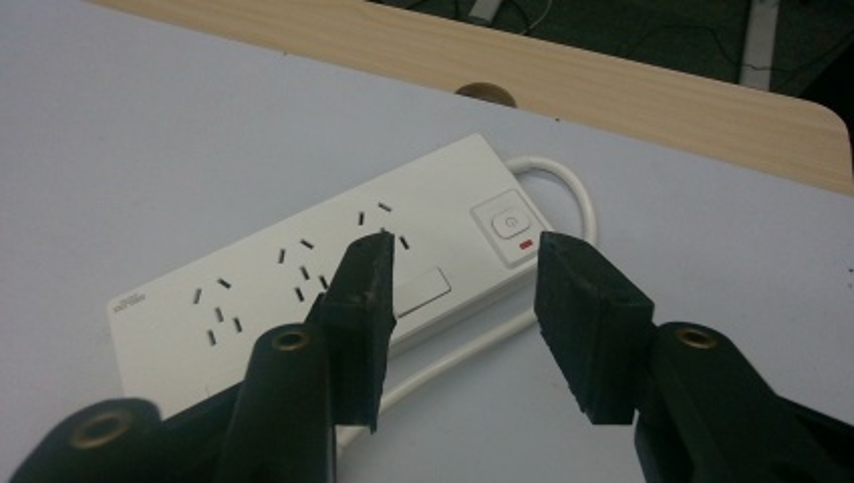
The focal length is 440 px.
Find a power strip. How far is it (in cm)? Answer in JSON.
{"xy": [464, 218], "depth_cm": 22.4}
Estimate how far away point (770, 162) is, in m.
0.29
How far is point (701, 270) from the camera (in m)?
0.23
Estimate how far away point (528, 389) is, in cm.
21.1
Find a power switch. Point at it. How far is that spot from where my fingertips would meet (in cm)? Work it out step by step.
Where the fingertips would meet: at (460, 266), depth ≈ 11.2 cm
Power switch: at (510, 226), depth ≈ 21.8 cm
Ahead = object depth − fingertip depth = 21.8 − 11.2 = 10.6 cm
Right of the fingertips ≈ 3.3 cm
Down from the fingertips ≈ -1.4 cm
Distance = √(ahead² + right² + down²) = √(10.6² + 3.3² + (-1.4)²) = 11.2 cm
